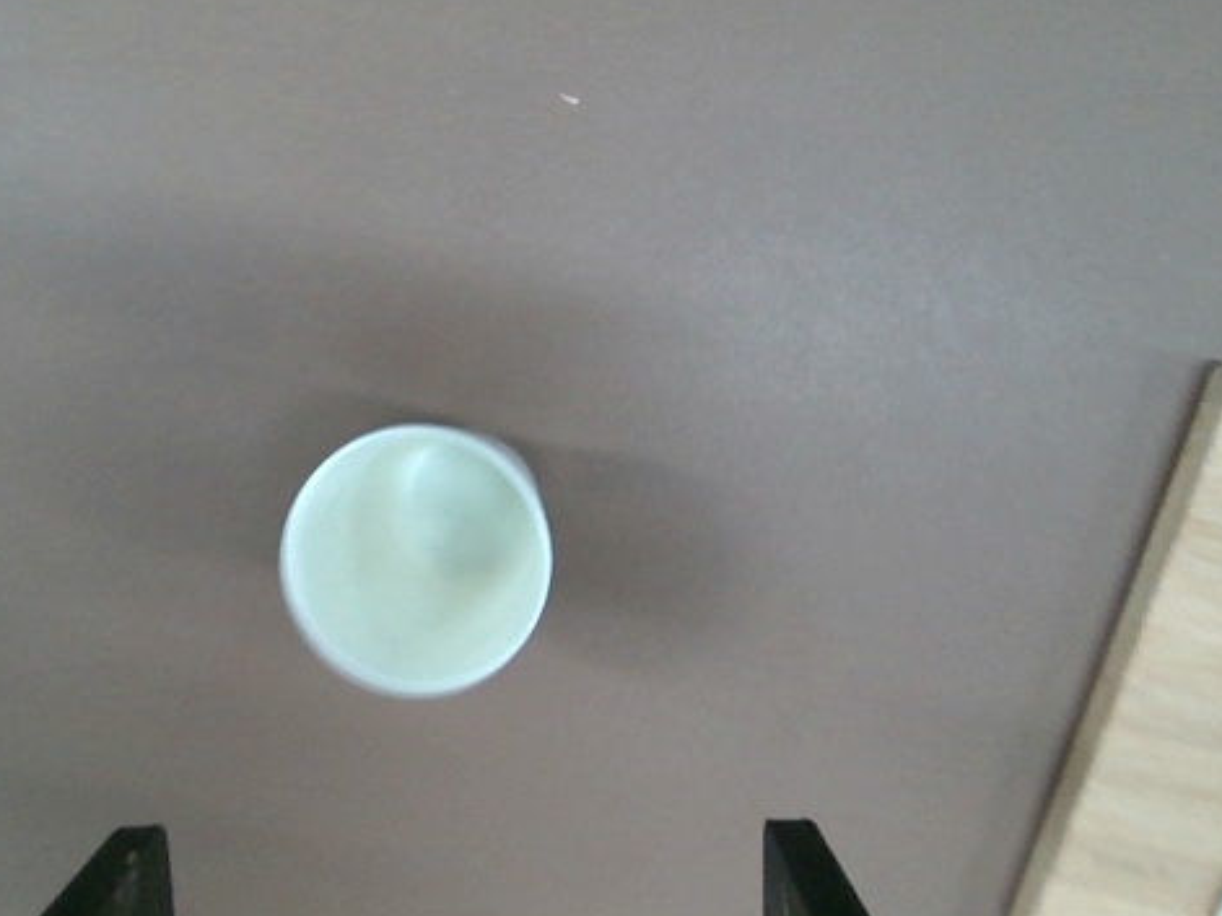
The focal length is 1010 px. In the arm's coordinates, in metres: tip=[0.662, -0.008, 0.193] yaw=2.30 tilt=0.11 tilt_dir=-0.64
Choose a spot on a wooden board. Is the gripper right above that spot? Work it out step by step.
Wooden board: at (1215, 756)
Where the gripper would land: (555, 566)
Offset right in the image ≈ 0.222 m
Offset up in the image ≈ -0.063 m
Image right, in the arm's axes = (cos(yaw), sin(yaw)) = (cos(2.30), sin(2.30)) = (-0.666, 0.746)
Image up, in the arm's axes = (-sin(yaw), cos(yaw)) = (-0.746, -0.666)
Move = offset right × image right + offset up × image up = 0.222 × (-0.666, 0.746) + (-0.063) × (-0.746, -0.666) = (-0.101, 0.208) m
New position = tip + move = (0.662, -0.008) + (-0.101, 0.208) = (0.561, 0.200) m
Length of the move = √((-0.101)² + 0.208²) = 0.231 m
Lined up (within 0.02 m)? 0.231 ≥ 0.02, so no
